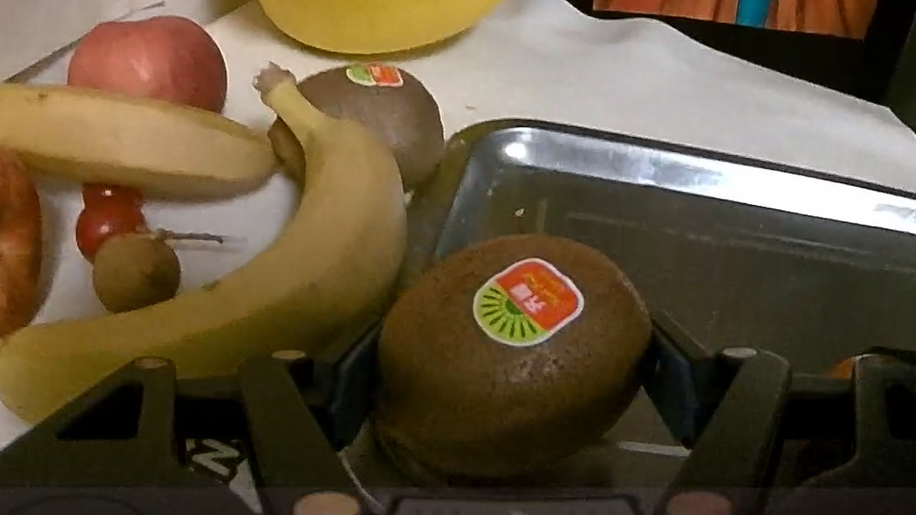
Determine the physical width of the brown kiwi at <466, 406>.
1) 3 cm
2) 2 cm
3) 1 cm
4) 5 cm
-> 4
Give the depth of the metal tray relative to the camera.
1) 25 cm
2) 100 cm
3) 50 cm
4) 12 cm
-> 1
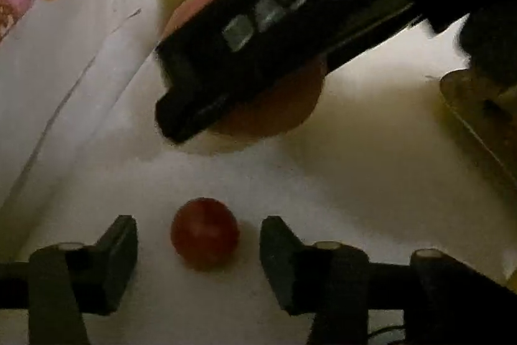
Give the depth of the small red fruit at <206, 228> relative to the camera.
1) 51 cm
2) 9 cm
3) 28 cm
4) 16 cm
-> 4
